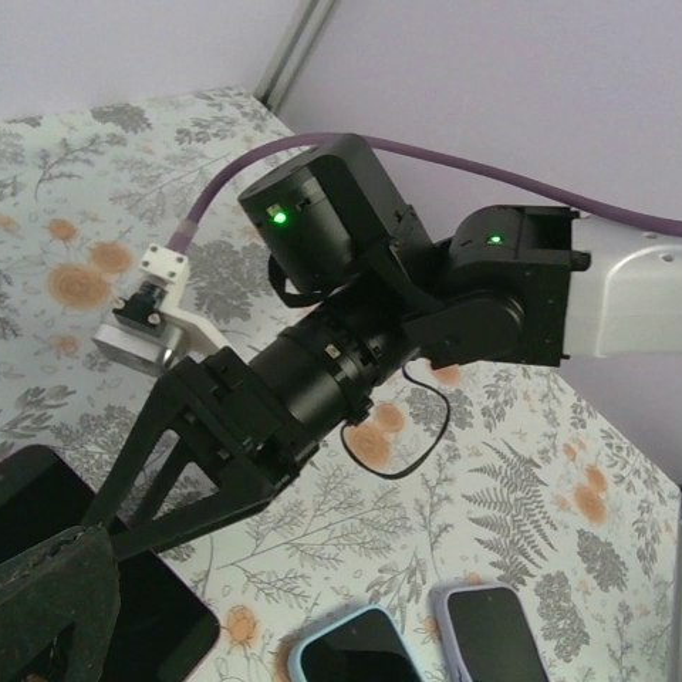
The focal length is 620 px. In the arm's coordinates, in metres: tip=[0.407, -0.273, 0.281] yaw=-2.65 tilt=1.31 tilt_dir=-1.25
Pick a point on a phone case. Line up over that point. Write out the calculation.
Phone case: pixel (446, 625)
Spot straight below the gripper: below the picture
Gap right in the picture ≈ 0.199 m
Gap up in the picture ≈ 0.125 m
Picture right, in the arm's axes = (cos(yaw), sin(yaw)) = (cos(-2.65), sin(-2.65)) = (-0.882, -0.472)
Picture up, in the arm's axes = (-sin(yaw), cos(yaw)) = (0.472, -0.882)
Move = gap right × picture right + gap up × picture up = 0.199 × (-0.882, -0.472) + 0.125 × (0.472, -0.882) = (-0.117, -0.204) m
Goal = tip + move = (0.407, -0.273) + (-0.117, -0.204) = (0.290, -0.477) m
Length of the move = √((-0.117)² + (-0.204)²) = 0.235 m
Lined up to begin with (within 0.02 m)? 0.235 ≥ 0.02, so no
